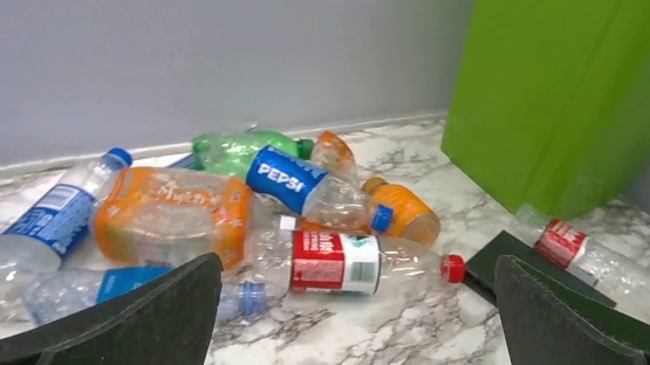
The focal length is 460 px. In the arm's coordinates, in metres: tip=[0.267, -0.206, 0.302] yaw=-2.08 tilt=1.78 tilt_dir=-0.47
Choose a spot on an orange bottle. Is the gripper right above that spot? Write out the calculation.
Orange bottle: at (415, 222)
Going straight down, the gripper lands: below the image
Offset right in the image ≈ 0.086 m
Offset up in the image ≈ 0.303 m
Image right, in the arm's axes = (cos(yaw), sin(yaw)) = (cos(-2.08), sin(-2.08)) = (-0.487, -0.873)
Image up, in the arm's axes = (-sin(yaw), cos(yaw)) = (0.873, -0.487)
Move = offset right × image right + offset up × image up = 0.086 × (-0.487, -0.873) + 0.303 × (0.873, -0.487) = (0.223, -0.223) m
New position = tip + move = (0.267, -0.206) + (0.223, -0.223) = (0.490, -0.429) m
Length of the move = √(0.223² + (-0.223)²) = 0.315 m
Lined up (within 0.02 m)? 0.315 ≥ 0.02, so no
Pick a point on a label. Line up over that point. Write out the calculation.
Label: at (55, 220)
Going straight down, the gripper lands: below the image
Offset right in the image ≈ -0.275 m
Offset up in the image ≈ 0.236 m
Image right, in the arm's axes = (cos(yaw), sin(yaw)) = (cos(-2.08), sin(-2.08)) = (-0.487, -0.873)
Image up, in the arm's axes = (-sin(yaw), cos(yaw)) = (0.873, -0.487)
Move = offset right × image right + offset up × image up = -0.275 × (-0.487, -0.873) + 0.236 × (0.873, -0.487) = (0.340, 0.125) m
New position = tip + move = (0.267, -0.206) + (0.340, 0.125) = (0.607, -0.081) m
Length of the move = √(0.340² + 0.125²) = 0.362 m
Lined up before moving (within 0.02 m)? 0.362 ≥ 0.02, so no
